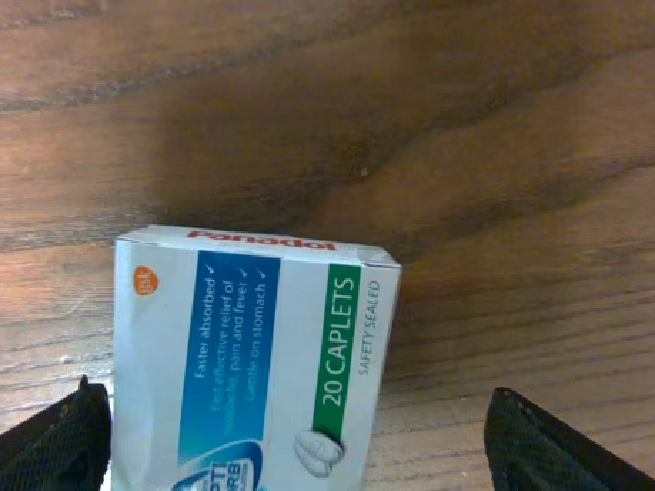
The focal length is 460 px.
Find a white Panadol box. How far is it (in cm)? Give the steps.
Pixel: (254, 311)
Edges: (114, 368), (379, 375)
Span in pixels = sqrt((379 - 114)^2 + (375 - 368)^2) = 265 px
True span ≈ 4.8 cm
Depth = focal length * true span / span in pixels = 460 * 4.8 / 265 = 8.3 cm
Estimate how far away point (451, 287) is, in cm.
11.0
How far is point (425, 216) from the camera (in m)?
0.108
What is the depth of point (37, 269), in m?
0.110
